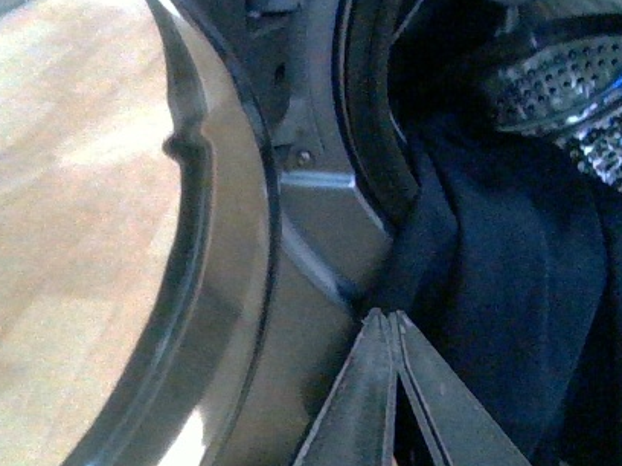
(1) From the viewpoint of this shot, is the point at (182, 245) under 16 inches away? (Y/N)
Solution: Y
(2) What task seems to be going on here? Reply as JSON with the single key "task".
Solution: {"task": "loading or unloading laundry at a front-loading washing machine"}
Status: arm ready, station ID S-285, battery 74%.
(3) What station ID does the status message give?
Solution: The station ID is S-285.
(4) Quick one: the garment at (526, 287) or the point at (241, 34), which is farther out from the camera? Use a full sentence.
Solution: As for the point at (241, 34) and the garment at (526, 287), the farther away is the garment at (526, 287).
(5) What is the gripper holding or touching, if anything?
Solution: The gripper's fingertips are at the edge of the dark navy cloth and may be touching it, but a firm grip isn't clear.
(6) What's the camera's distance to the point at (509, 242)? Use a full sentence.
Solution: Seen from the camera, the point at (509, 242) lies at a depth of 17.8 inches.
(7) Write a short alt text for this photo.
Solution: A close view of an open front-loading washer with dark cloth hanging over the rim of its opening.
